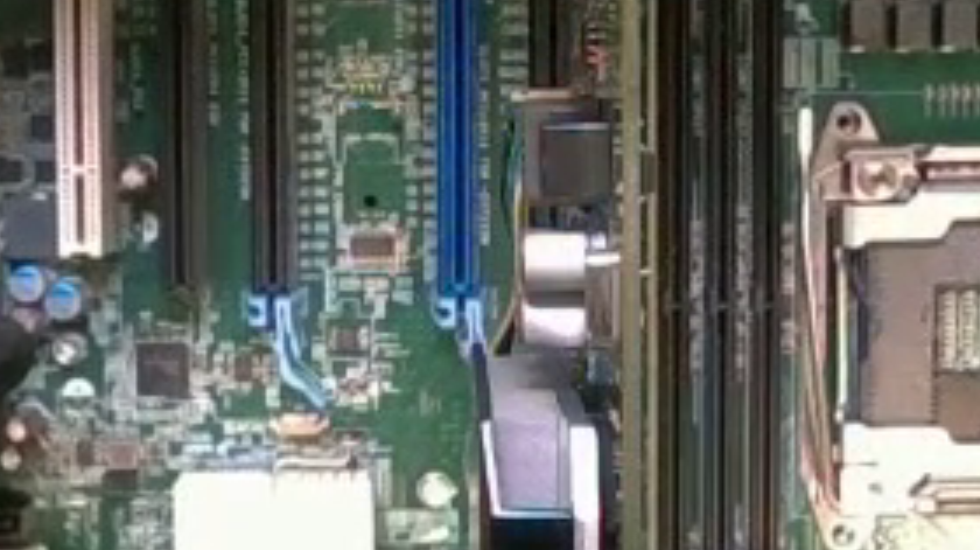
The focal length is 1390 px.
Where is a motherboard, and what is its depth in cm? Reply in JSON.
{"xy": [253, 22], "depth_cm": 30.2}
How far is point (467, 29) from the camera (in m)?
0.300
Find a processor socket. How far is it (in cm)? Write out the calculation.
Position in the image: (971, 271)
Opposite edges: (967, 145), (967, 509)
Span in pixels = 509 - 145 = 364 px
True span ~ 8.2 cm
Depth = focal length * true span / span in pixels = 1390 * 8.2 / 364 = 31.3 cm
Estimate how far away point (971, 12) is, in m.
0.302
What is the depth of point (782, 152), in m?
0.307
